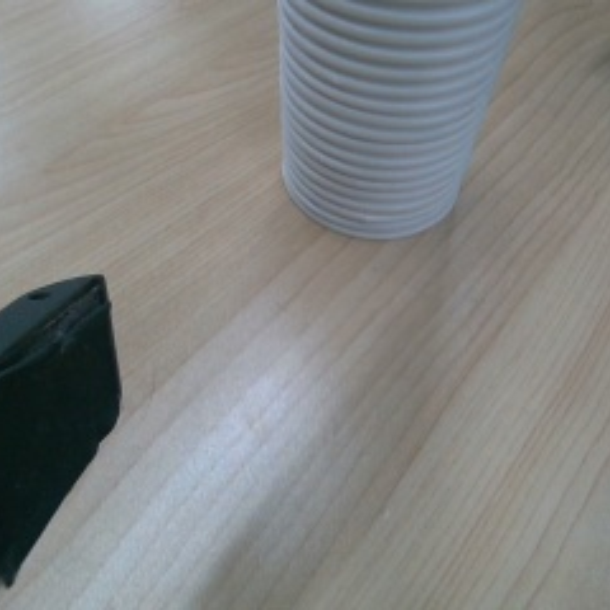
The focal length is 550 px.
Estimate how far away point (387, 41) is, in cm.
14.3
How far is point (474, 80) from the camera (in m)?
0.16
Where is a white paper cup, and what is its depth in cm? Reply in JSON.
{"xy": [390, 62], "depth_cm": 14.7}
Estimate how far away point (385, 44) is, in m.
0.14
